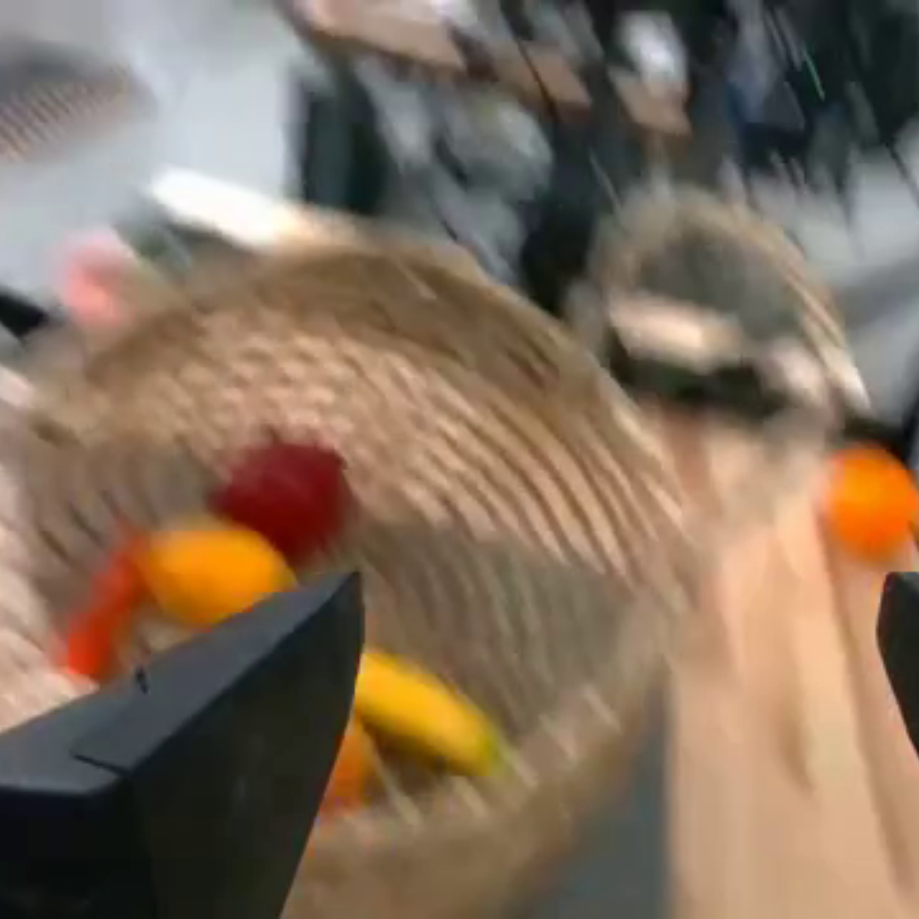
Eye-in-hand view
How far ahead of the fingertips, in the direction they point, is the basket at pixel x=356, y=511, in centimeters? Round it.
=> 40 cm.
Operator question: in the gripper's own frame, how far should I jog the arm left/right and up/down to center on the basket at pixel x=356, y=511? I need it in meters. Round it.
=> Left by 0.15 m; down by 0.15 m.
